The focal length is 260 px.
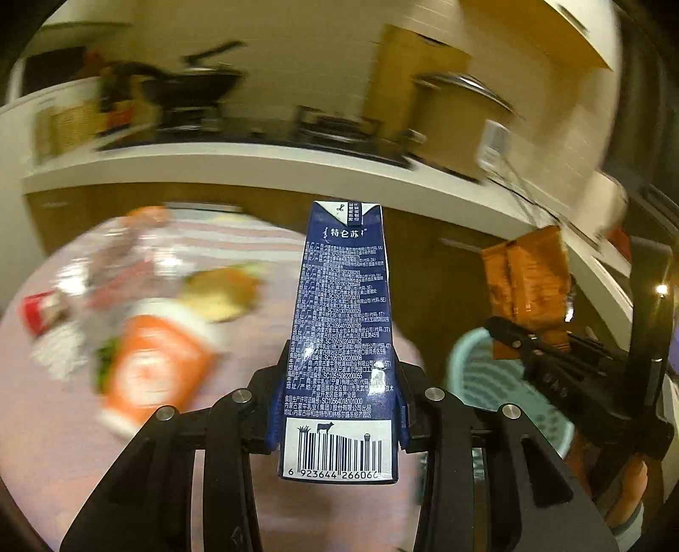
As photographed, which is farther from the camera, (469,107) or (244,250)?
(469,107)

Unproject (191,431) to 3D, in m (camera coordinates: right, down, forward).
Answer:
(-0.046, 0.046, 0.062)

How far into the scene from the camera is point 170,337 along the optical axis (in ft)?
0.56

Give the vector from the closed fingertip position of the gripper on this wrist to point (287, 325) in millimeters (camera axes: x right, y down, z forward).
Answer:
(-52, 10, 128)

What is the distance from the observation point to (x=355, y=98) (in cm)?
74.7

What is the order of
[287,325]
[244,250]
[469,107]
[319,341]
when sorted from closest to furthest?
1. [319,341]
2. [287,325]
3. [244,250]
4. [469,107]

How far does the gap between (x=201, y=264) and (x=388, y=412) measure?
0.30m

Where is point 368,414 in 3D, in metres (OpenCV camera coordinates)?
(0.010, 0.045, 0.079)

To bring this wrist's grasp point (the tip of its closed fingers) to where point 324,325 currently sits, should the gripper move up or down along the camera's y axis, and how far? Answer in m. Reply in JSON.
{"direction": "up", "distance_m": 0.018}

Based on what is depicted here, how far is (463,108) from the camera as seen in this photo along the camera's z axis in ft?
1.41

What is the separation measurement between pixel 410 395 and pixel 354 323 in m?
0.04

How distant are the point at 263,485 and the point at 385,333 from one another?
0.16 m

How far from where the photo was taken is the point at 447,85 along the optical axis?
1.352ft

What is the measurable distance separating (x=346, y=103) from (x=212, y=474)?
98.1 centimetres

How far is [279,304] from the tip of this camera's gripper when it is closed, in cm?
16.0

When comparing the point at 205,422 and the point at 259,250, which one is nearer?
the point at 205,422

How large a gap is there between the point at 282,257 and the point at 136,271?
0.19 metres

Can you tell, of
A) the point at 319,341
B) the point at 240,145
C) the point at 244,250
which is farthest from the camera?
the point at 240,145

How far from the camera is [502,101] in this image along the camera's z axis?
0.39m

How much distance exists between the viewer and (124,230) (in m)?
0.21

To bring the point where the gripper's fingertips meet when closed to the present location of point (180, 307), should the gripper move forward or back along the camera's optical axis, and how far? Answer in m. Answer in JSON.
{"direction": "forward", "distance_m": 0.061}

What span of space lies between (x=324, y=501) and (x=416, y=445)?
13.9cm

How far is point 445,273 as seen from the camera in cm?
51.1

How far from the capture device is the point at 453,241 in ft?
1.50

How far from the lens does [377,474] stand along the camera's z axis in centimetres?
6.7

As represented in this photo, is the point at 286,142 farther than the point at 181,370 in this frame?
Yes

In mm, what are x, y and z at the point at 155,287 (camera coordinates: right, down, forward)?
(-199, 6, 230)
